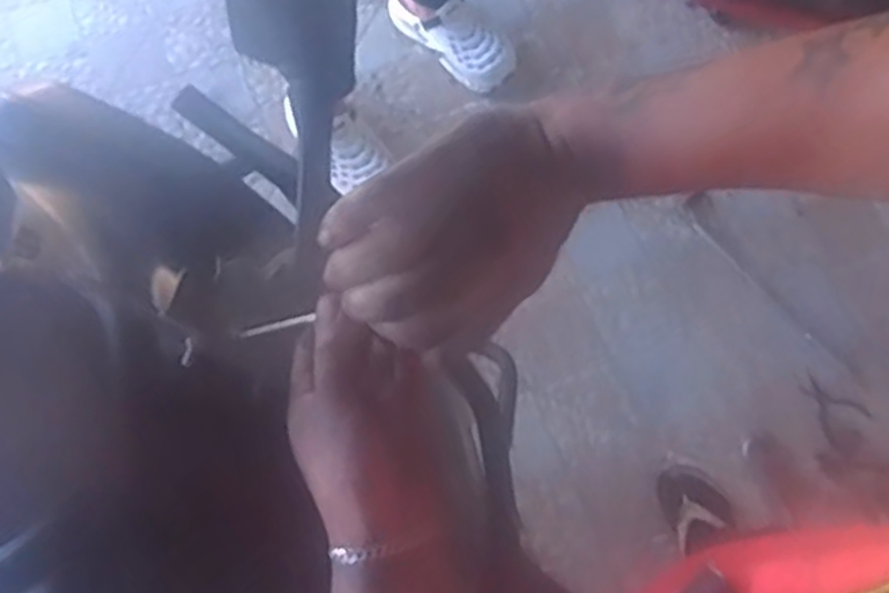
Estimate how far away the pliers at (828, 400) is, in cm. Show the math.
Opposite edges: (807, 378), (871, 415)
Real size parallel to the image plane ≈ 12.4 cm
Size in the image = sqrt((871 - 807)^2 + (415 - 378)^2) = 74 px
Focal length ≈ 890 px
Depth = focal length * real size / size in the image = 890 * 12.4 / 74 = 149.1 cm
